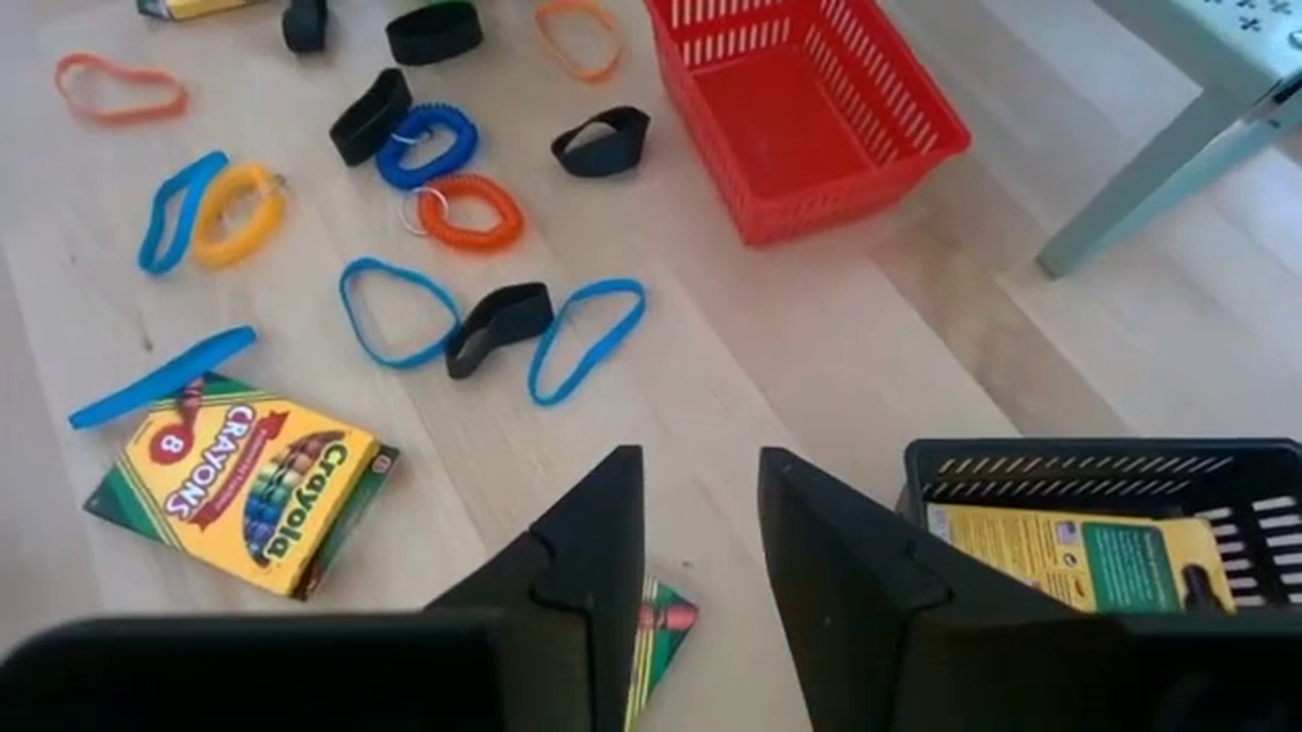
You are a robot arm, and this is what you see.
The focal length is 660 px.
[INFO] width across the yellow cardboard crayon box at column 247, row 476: 71 mm
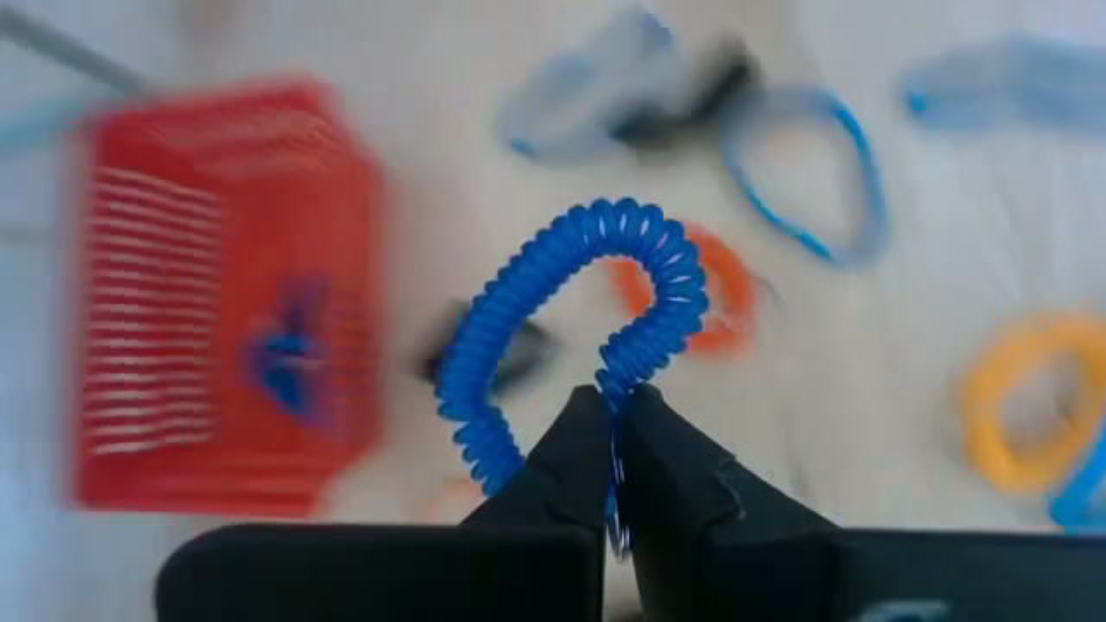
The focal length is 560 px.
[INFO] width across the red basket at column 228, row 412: 112 mm
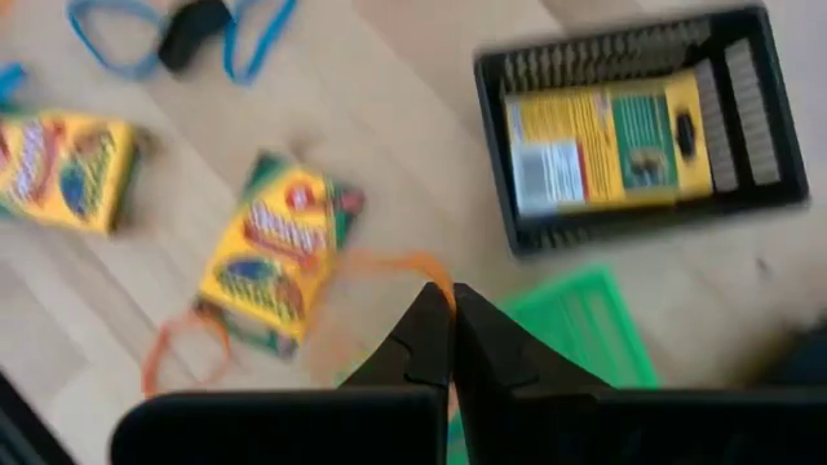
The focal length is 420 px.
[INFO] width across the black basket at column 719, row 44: 106 mm
